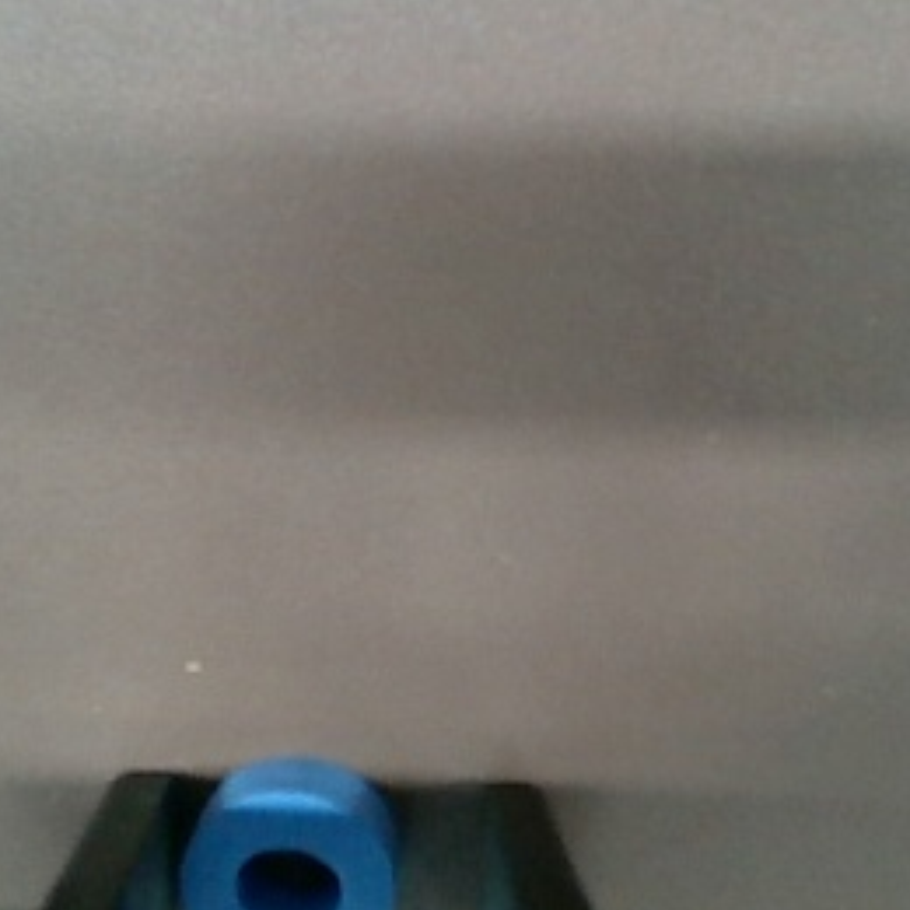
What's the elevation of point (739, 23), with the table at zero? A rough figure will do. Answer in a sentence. Its height is 0 inches.
